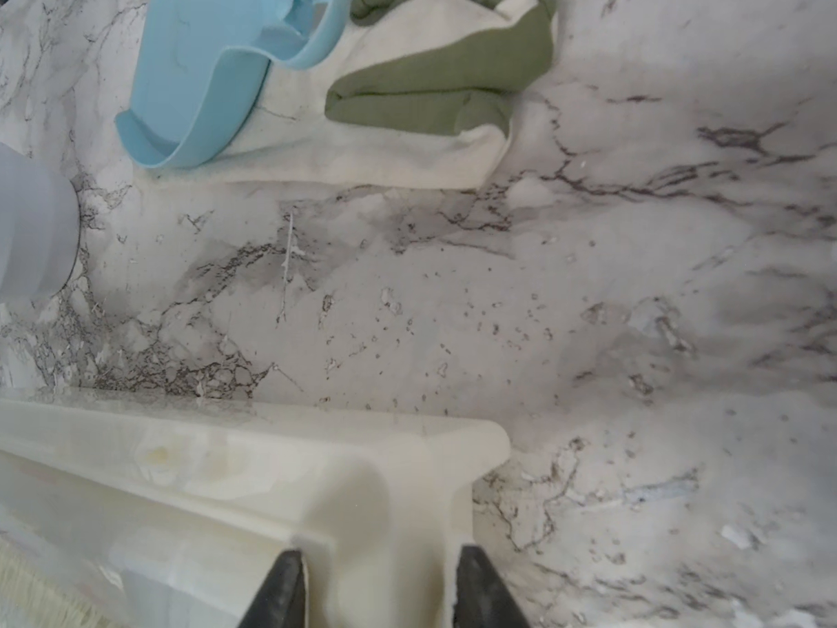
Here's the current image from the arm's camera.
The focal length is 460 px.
From the wrist cam's point of view, where is the light-blue handled dish at (236, 14) relative to the gripper's aim, horizontally and vertically? Report lengths in centimeters. Answer in a sentence.
To point right at the light-blue handled dish at (236, 14), I need to shift 6.6 cm to the left and 10.9 cm up.

Quick check: fingertips to the light-blue handled dish at (236, 14), along the approach axis, how far? Report lengths in centimeters. Answer in a sentence.
Counting only the direction the gripper points, the light-blue handled dish at (236, 14) is ahead of the jaw tips by 19.3 cm.

